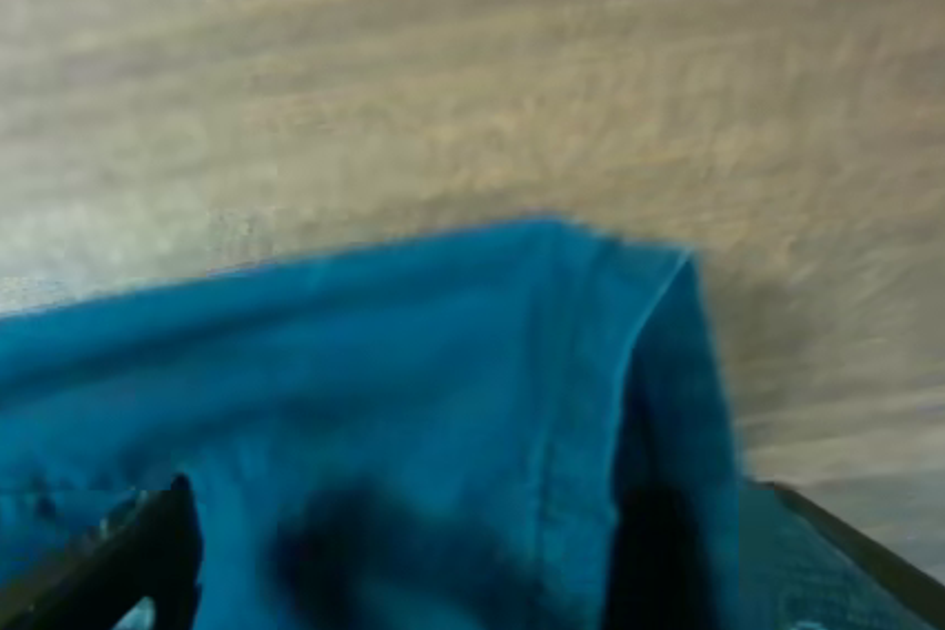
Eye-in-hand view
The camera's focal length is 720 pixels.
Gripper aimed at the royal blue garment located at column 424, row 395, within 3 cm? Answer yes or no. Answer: Yes.
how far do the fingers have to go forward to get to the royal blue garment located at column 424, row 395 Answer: 35 mm.
